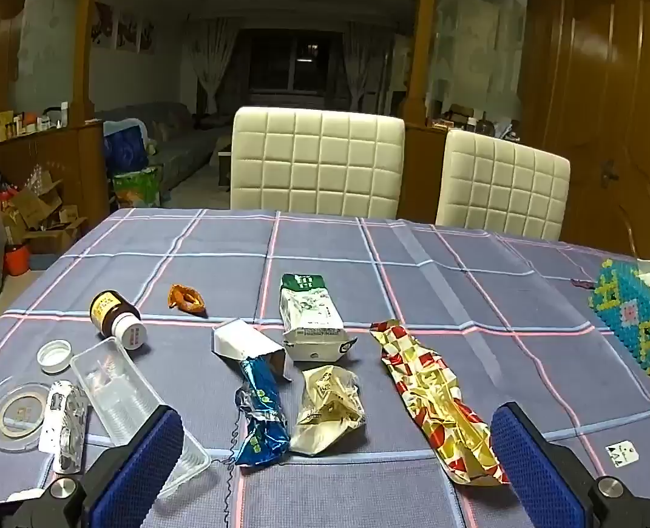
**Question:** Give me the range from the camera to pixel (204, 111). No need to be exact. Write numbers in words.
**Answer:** five hundred sixty-three centimetres

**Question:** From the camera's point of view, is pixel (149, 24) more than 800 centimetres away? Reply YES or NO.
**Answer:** NO

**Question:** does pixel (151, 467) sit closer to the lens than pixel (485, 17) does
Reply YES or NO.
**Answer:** YES

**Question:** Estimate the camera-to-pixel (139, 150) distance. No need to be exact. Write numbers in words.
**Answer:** two hundred fifty-nine centimetres

